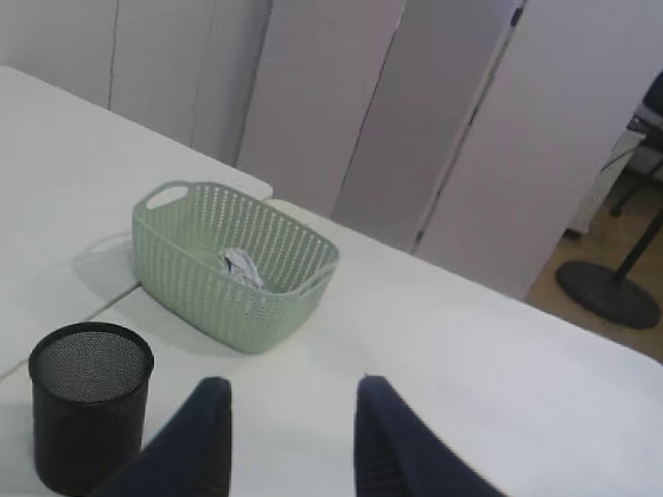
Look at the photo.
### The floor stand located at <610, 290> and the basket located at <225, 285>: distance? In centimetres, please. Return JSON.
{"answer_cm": 217.1}

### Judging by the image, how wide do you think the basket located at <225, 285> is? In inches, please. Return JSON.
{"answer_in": 8.5}

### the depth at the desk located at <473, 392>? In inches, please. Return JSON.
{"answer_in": 25.0}

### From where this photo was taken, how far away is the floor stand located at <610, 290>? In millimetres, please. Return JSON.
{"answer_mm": 2279}

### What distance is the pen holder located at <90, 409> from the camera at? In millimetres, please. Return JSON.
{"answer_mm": 385}

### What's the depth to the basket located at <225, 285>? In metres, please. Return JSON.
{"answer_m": 0.554}

